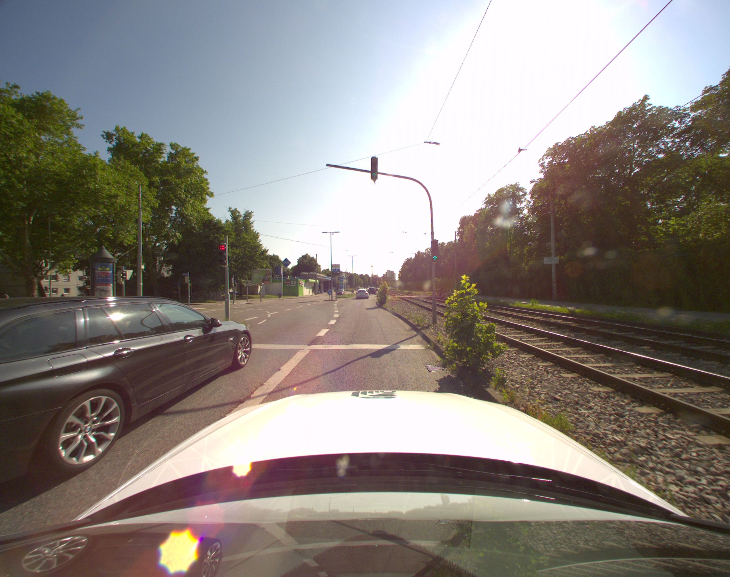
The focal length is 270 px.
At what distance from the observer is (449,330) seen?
16.1 ft

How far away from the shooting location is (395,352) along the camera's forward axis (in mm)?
6440

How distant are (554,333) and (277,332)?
926 centimetres

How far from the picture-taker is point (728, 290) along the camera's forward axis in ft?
36.0

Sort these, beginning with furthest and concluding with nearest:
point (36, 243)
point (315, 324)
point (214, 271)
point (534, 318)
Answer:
point (214, 271), point (36, 243), point (534, 318), point (315, 324)

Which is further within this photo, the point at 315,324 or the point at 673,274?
the point at 673,274

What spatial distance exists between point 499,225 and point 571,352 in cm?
3507

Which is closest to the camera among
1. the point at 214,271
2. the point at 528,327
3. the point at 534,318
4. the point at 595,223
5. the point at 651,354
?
the point at 651,354

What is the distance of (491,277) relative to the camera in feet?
108

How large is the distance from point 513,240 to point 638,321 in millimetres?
27542

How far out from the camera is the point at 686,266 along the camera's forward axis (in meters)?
12.3

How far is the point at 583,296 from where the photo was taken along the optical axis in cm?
1851

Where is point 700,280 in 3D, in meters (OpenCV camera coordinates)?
(14.38, -0.27, 11.91)

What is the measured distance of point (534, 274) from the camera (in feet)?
77.1

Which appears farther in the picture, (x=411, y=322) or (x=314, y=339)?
(x=411, y=322)

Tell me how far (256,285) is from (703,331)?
61176mm

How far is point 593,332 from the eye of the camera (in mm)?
8246

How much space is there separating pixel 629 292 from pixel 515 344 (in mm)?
13497

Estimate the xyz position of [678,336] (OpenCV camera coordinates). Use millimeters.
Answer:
(8229, 1306, 7285)

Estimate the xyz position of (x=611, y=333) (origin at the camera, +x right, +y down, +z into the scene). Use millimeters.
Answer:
(6730, 1281, 7612)

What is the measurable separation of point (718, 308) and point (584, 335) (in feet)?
28.1

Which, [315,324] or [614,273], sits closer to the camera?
[315,324]

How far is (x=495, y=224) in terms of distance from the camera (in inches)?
1445
